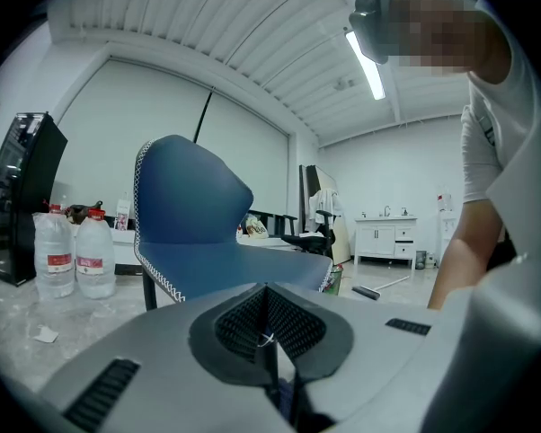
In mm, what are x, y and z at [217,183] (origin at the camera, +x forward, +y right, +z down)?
(518, -216, -134)

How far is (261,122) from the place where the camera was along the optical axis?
7.454 ft

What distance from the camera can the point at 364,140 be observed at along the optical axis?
2.56m

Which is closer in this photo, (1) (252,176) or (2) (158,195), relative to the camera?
(2) (158,195)

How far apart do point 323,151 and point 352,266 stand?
113.00 inches

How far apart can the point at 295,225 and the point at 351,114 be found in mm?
2663

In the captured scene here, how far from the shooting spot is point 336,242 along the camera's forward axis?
221.5 centimetres

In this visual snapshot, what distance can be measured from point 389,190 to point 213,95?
11.691 ft

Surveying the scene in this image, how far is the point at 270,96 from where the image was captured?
2.05 metres

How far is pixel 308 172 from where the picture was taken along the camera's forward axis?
253.9 centimetres

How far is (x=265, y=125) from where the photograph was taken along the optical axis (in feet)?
7.65

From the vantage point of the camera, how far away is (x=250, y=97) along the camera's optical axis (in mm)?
1828

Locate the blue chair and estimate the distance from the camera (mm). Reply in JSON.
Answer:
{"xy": [193, 222], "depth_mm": 440}

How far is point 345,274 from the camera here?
1538 mm

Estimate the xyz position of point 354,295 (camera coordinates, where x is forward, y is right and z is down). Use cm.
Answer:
(94.9, 71.3, 65.9)

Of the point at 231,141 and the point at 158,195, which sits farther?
the point at 231,141

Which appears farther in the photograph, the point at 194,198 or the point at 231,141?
the point at 231,141

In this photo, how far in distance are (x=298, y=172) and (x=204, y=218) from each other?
2408 mm
